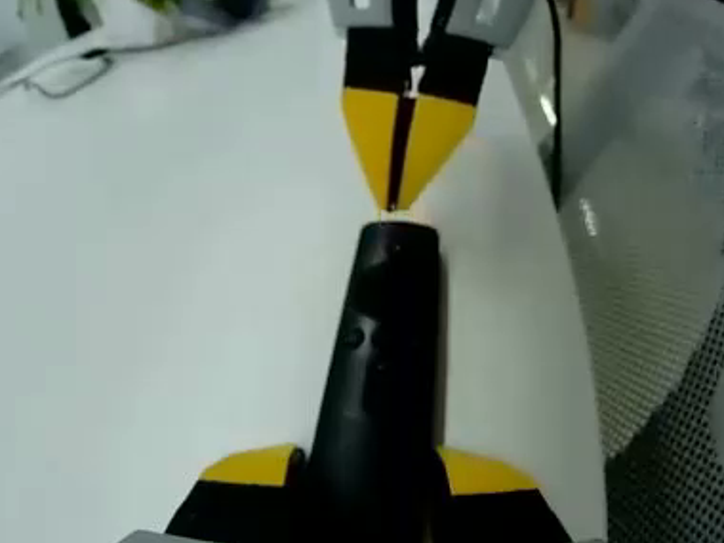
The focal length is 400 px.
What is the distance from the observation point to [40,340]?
15.9 centimetres

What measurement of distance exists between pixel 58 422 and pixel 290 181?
7.38 inches

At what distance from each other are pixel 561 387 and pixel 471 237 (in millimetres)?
91

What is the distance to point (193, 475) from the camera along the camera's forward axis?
0.406 ft

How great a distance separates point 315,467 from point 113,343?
4.44 inches

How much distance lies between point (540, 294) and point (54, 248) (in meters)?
0.285

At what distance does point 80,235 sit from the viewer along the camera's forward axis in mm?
213

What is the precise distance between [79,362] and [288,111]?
0.249 m

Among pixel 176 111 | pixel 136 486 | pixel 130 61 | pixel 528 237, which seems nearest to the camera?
pixel 136 486

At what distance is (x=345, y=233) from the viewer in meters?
0.208

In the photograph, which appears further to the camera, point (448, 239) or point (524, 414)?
point (448, 239)

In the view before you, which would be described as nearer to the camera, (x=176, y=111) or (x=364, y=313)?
(x=364, y=313)

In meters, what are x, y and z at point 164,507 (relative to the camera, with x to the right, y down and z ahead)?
(-0.071, 0.086, 0.114)

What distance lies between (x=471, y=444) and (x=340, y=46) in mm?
469

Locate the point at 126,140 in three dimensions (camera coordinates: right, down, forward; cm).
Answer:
(-20.9, -11.3, 29.9)

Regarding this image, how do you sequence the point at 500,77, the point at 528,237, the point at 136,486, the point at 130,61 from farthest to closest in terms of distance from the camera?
the point at 130,61
the point at 500,77
the point at 528,237
the point at 136,486

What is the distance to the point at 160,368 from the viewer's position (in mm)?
154

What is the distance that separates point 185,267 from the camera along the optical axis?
0.193 m

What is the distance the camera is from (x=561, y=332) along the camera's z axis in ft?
0.524

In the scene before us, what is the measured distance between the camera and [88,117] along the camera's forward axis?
35.1 centimetres

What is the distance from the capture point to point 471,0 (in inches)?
4.21

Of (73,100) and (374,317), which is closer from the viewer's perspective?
(374,317)

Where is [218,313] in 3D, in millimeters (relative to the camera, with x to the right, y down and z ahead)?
(-65, 19, 174)
